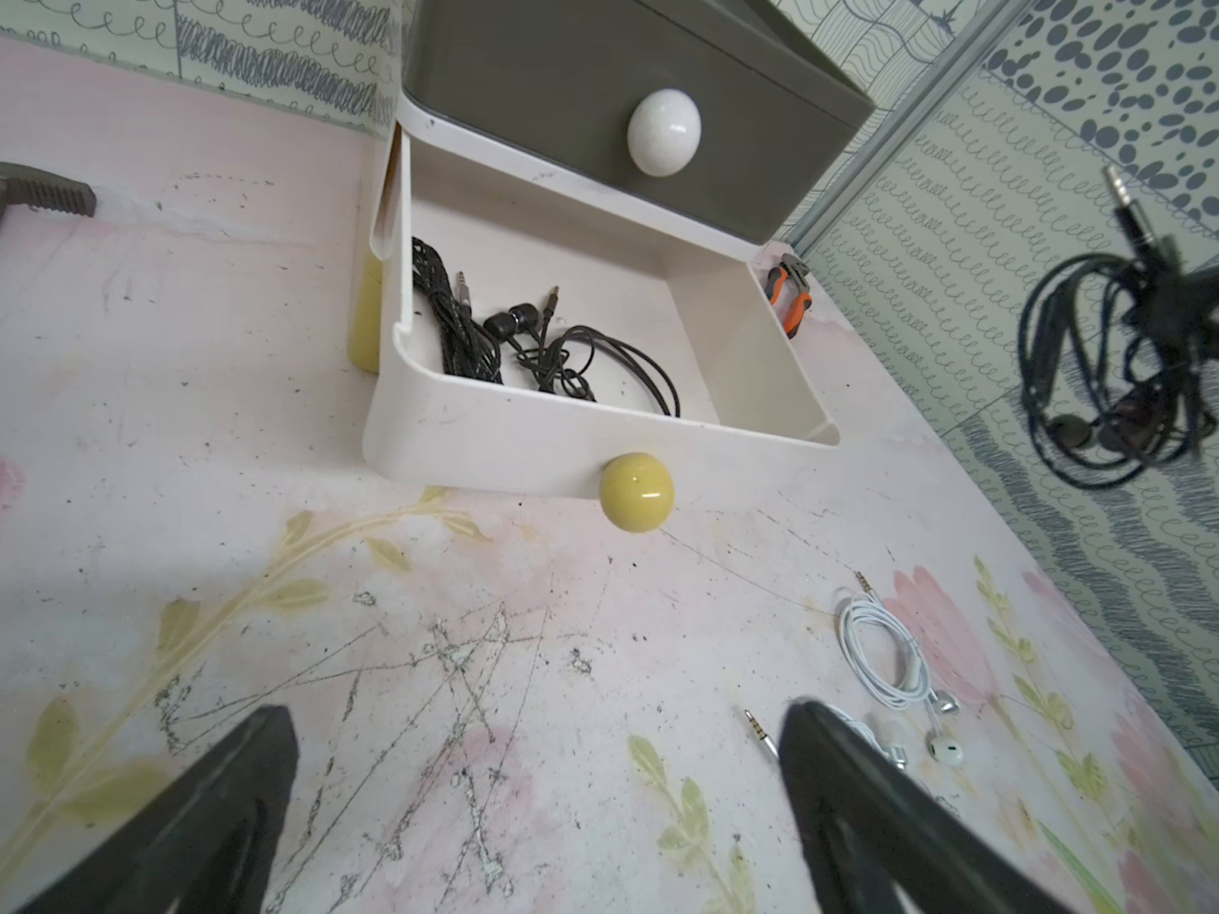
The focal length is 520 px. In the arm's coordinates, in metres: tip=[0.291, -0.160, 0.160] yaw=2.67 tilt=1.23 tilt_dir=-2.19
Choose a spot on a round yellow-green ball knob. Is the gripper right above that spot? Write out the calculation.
Round yellow-green ball knob: pixel (637, 493)
Spot straight below the gripper: (392, 838)
Error right in the picture ≈ 0.053 m
Error up in the picture ≈ 0.088 m
Picture right, in the arm's axes = (cos(yaw), sin(yaw)) = (cos(2.67), sin(2.67)) = (-0.891, 0.454)
Picture up, in the arm's axes = (-sin(yaw), cos(yaw)) = (-0.454, -0.891)
Move = error right × picture right + error up × picture up = 0.053 × (-0.891, 0.454) + 0.088 × (-0.454, -0.891) = (-0.087, -0.054) m
Target = tip + move = (0.291, -0.160) + (-0.087, -0.054) = (0.204, -0.214) m
Distance to move = √((-0.087)² + (-0.054)²) = 0.102 m
Lined up (within 0.02 m)? 0.102 ≥ 0.02, so no
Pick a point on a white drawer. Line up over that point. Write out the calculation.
White drawer: pixel (464, 432)
Spot straight below the gripper: (392, 838)
Error right in the picture ≈ -0.014 m, ignoring height (the point only appears right of the landing spot because of the viewpoint)
Error up in the picture ≈ 0.092 m
Picture right, in the arm's axes = (cos(yaw), sin(yaw)) = (cos(2.67), sin(2.67)) = (-0.891, 0.454)
Picture up, in the arm's axes = (-sin(yaw), cos(yaw)) = (-0.454, -0.891)
Move = error right × picture right + error up × picture up = -0.014 × (-0.891, 0.454) + 0.092 × (-0.454, -0.891) = (-0.029, -0.088) m
Target = tip + move = (0.291, -0.160) + (-0.029, -0.088) = (0.262, -0.248) m
Distance to move = √((-0.029)² + (-0.088)²) = 0.093 m
Lined up before moving (within 0.02 m)? 0.093 ≥ 0.02, so no
